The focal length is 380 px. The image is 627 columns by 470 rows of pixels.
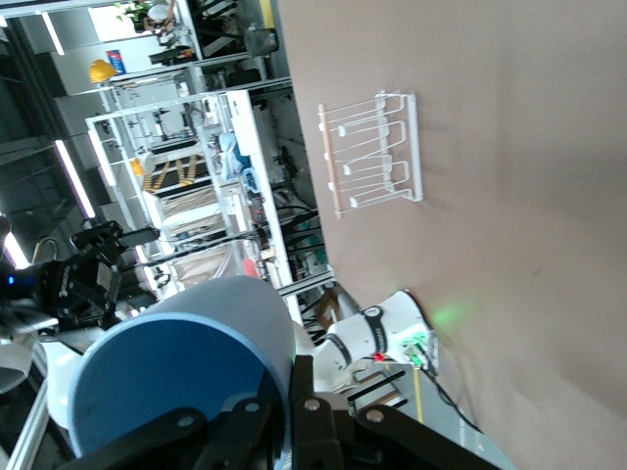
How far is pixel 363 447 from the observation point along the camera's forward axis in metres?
0.106

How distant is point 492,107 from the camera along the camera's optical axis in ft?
1.948

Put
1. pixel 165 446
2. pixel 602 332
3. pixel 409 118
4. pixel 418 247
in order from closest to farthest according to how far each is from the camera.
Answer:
pixel 165 446 < pixel 602 332 < pixel 409 118 < pixel 418 247

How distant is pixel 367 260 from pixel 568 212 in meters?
0.806

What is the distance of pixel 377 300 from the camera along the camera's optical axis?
1324 millimetres

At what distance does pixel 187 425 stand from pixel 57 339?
416 mm

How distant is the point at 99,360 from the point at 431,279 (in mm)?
872

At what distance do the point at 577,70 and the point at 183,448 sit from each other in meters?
0.564

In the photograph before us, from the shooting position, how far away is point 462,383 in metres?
0.946

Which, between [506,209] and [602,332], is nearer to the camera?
[602,332]

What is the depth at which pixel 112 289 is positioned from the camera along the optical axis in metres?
0.454

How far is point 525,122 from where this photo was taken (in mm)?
547

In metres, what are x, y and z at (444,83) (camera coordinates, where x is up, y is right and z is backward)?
(0.276, 0.231, -0.679)

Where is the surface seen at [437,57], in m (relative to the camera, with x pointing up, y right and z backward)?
(0.322, 0.218, -0.675)

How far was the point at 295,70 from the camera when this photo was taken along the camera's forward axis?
1399mm

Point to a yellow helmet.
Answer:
[101, 70]

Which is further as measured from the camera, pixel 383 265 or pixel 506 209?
pixel 383 265

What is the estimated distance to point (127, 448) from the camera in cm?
9.7
